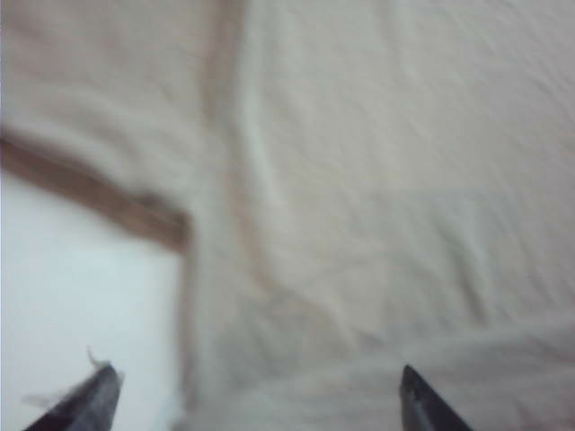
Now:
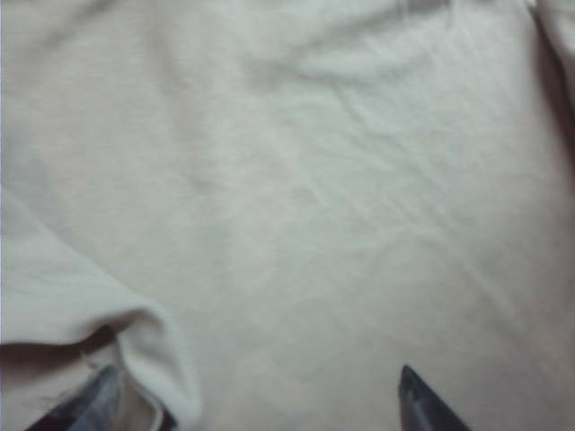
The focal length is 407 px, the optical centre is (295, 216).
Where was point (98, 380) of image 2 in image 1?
on the gripper
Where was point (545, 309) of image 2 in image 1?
out of view
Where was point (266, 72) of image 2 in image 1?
out of view
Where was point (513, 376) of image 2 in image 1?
out of view
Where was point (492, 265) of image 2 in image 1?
out of view
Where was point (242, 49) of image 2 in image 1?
out of view
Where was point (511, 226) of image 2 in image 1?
out of view
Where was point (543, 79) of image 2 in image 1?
out of view
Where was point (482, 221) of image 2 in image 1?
out of view
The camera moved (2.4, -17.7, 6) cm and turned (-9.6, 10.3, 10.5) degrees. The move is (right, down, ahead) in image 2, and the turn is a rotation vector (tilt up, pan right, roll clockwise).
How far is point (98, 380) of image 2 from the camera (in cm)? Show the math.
Match in image 1: it moves with the camera, so can't triangulate
Depth ≈ 8.7 cm
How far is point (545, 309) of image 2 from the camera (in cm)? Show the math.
Match in image 1: out of view, so can't triangulate
Depth ≈ 25.5 cm
